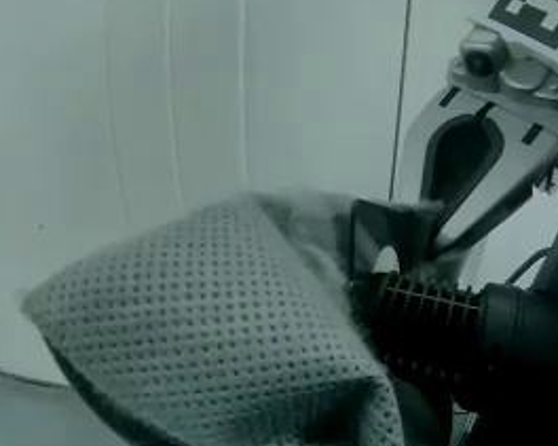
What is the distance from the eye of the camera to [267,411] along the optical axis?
0.199 ft

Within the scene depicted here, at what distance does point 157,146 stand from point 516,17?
35.6cm

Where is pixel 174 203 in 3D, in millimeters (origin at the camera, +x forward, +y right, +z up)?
(396, -125, 24)

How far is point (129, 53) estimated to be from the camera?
35.0 centimetres

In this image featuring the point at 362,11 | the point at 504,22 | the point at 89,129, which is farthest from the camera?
the point at 89,129

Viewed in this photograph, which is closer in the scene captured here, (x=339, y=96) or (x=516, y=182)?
(x=516, y=182)

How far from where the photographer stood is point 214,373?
6.1 centimetres

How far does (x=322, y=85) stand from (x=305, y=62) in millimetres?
29

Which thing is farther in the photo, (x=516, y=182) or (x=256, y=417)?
(x=516, y=182)

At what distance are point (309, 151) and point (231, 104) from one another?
0.10 m

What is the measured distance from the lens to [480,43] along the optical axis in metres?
0.15

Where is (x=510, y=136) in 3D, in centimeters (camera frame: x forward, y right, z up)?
(15.1, 12.7, 5.6)

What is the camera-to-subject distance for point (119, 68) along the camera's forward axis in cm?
35.7

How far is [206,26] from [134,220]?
0.781 ft

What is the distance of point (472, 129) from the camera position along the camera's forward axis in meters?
0.18

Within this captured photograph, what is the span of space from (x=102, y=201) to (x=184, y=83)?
18.2 centimetres

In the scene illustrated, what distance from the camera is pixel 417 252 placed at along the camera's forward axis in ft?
0.57

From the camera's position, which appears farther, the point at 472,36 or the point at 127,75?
the point at 127,75

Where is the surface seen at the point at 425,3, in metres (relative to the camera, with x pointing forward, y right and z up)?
(0.272, 0.128, 0.225)

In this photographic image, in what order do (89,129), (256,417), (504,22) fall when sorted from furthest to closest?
(89,129) > (504,22) > (256,417)

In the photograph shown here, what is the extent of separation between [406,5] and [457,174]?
20.2cm

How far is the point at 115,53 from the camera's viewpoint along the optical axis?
35.2 centimetres

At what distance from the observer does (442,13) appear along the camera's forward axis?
270 mm
